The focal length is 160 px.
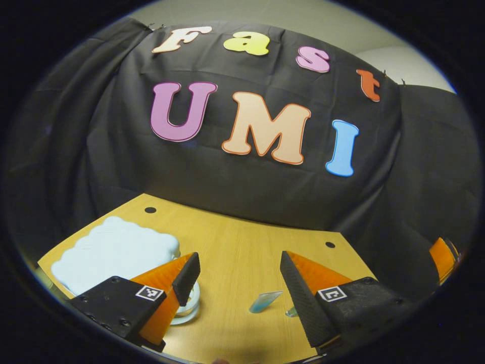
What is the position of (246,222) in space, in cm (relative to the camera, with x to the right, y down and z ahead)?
(1.7, 20.3, 69.0)

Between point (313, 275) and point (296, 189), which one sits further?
point (296, 189)

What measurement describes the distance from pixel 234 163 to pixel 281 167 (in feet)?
0.649

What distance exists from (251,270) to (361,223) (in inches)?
23.13

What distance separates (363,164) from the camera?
2.066ft

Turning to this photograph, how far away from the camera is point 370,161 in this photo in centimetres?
62.5

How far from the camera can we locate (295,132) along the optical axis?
0.619 m

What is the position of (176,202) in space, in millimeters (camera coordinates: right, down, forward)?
(-314, 107, 720)

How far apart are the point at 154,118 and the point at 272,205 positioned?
0.708m

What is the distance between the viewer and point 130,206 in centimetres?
58.7

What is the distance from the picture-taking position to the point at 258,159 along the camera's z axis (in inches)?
25.92

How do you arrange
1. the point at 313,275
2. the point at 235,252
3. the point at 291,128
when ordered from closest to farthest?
the point at 313,275
the point at 235,252
the point at 291,128

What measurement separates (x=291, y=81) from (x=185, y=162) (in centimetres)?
62.9

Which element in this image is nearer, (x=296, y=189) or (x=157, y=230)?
(x=157, y=230)

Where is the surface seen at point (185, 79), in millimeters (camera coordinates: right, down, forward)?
(-258, -527, 560)

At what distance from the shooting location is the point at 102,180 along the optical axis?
687mm

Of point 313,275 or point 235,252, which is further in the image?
point 235,252

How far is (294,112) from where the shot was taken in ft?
1.956

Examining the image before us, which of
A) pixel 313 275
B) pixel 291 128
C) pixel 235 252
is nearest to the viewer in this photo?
pixel 313 275

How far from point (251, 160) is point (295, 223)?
389 mm

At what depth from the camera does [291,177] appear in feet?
2.194

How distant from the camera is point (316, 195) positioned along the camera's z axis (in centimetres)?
67.5

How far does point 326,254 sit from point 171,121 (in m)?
0.905
